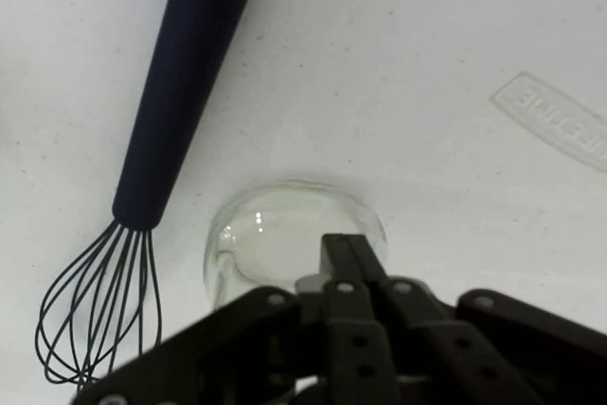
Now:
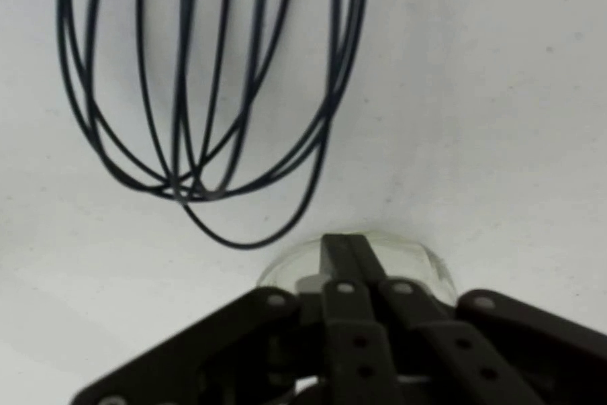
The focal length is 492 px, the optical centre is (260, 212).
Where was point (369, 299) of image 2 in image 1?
on the gripper
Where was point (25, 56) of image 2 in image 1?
[10, 307]
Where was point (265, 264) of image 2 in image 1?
hidden
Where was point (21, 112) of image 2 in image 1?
[1, 325]
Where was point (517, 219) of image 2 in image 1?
hidden
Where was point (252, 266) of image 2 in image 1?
hidden
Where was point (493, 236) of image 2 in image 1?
hidden
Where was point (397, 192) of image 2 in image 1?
hidden
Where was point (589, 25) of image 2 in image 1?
hidden
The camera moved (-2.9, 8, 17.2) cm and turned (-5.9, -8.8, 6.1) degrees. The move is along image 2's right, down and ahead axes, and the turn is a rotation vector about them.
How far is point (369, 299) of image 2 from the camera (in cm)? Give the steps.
In image 1: it moves with the camera, so can't triangulate
Estimated depth ~ 12.3 cm
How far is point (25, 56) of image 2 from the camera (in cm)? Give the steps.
In image 1: (10, 307)
Lens distortion: small
Corrected for the turn = (10, 307) rotated by (5.9, 8.8, -6.1) degrees = (110, 271)
Shift in y = 271 - 56 = 215 px
Pixels from centre = 271 - 212 = 59 px
Depth = (focal length * move down - pixels from centre * move ahead) / shift = (492 * 8 - 59 * 17.2) / 215 = (3936 - 1014.8) / 215 = 2921.2 / 215 = 13.6 cm
